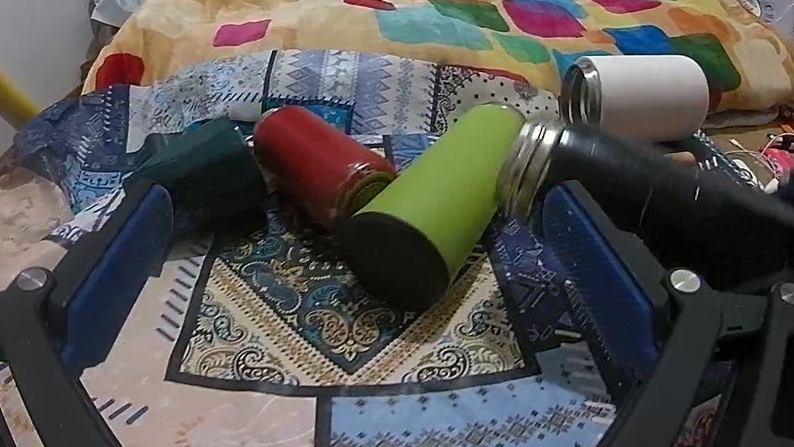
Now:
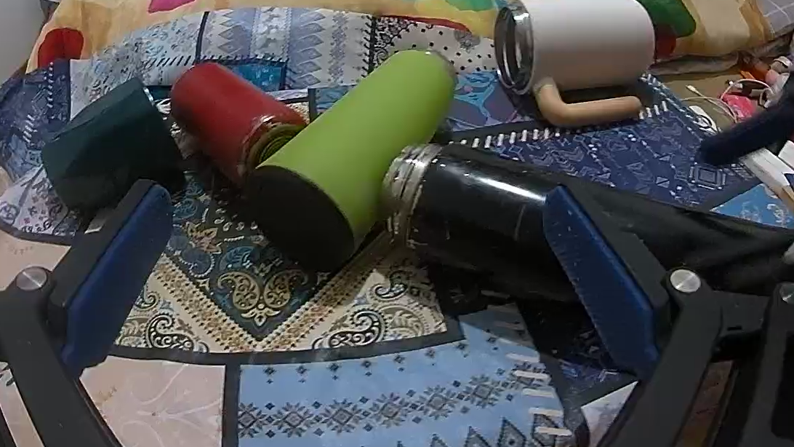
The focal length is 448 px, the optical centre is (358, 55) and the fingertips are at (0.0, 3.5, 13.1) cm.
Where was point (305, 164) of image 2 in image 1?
[405, 212]
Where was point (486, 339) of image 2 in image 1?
[560, 373]
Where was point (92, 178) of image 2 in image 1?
[177, 213]
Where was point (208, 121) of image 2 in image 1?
[298, 164]
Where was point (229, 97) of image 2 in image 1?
[320, 142]
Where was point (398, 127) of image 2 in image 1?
[482, 178]
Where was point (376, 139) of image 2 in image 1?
[466, 190]
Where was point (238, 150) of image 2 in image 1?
[333, 195]
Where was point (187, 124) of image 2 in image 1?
[271, 164]
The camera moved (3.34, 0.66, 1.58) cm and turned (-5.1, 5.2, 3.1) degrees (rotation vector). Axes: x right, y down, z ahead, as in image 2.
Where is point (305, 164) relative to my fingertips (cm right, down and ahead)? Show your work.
Match in image 1: (405, 212)
Lens distortion: too large to triangulate
Estimated depth ≈ 20.2 cm
Right of the camera = (x - centre x) · depth / focal length = (305 - 358) · 20.2 / 448 = -2.4 cm
Down from the camera = (y - centre y) · depth / focal length = (164 - 55) · 20.2 / 448 = 4.9 cm
Offset = (right, down, depth) - fingertips = (-2.4, 4.9, 20.2) - (0.0, 3.5, 13.1) = (-2.4, 1.4, 7.1) cm
Between the fingers? no
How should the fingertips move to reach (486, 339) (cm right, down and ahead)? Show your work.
Match in image 1: (560, 373)
Lens distortion: too large to triangulate
Estimated depth ≈ 16.9 cm
Right of the camera ≈ 5.8 cm
Down from the camera ≈ 13.0 cm
Offset = (right, down, depth) - fingertips = (5.8, 13.0, 16.9) - (0.0, 3.5, 13.1) = (5.8, 9.5, 3.8) cm
Between the fingers? no
